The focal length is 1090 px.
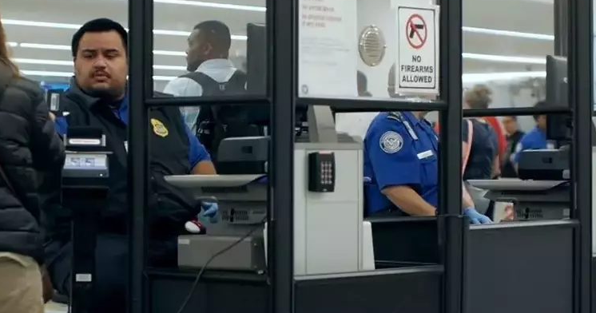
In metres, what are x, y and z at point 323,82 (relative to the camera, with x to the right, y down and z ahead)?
(0.07, -0.22, 3.24)

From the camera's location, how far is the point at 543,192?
443 centimetres

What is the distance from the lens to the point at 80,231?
341 centimetres

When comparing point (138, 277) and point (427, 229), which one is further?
point (427, 229)

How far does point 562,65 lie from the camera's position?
4316mm

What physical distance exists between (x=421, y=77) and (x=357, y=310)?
0.81m

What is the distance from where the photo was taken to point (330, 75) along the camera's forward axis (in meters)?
3.26

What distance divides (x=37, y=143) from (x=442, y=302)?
1.39 meters

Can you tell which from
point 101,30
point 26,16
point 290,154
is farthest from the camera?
point 26,16

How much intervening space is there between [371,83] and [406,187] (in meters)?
0.79

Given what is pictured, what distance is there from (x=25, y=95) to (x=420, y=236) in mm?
1674

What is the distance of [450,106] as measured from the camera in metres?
3.63

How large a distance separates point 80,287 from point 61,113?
798mm

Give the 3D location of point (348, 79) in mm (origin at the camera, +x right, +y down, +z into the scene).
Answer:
(153, -234, 3326)

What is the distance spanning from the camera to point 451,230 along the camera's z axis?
3.57m

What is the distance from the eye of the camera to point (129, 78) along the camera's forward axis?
3323 mm

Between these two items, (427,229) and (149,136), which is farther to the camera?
(427,229)

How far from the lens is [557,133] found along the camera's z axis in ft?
14.5

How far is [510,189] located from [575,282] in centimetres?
58

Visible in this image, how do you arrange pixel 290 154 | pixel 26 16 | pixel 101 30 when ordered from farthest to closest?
pixel 26 16 > pixel 101 30 > pixel 290 154

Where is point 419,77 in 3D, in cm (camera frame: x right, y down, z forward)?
(39, -26, 358)

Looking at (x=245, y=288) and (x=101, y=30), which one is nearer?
(x=245, y=288)

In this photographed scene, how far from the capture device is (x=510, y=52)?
15880mm
